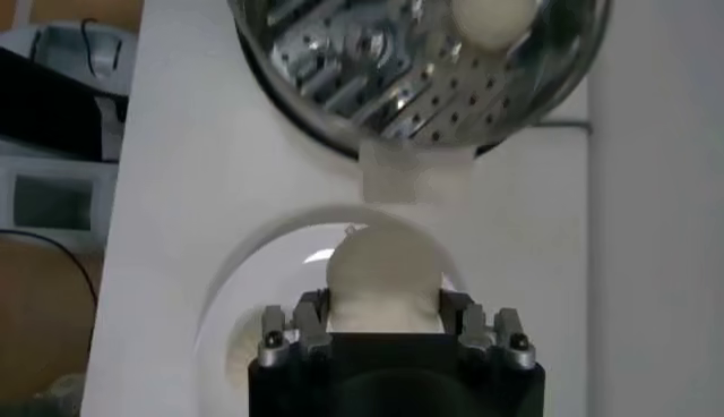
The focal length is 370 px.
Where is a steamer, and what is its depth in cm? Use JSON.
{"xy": [385, 78], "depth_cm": 32.6}
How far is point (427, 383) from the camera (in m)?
0.131
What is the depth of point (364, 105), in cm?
32.2
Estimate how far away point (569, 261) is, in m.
0.491
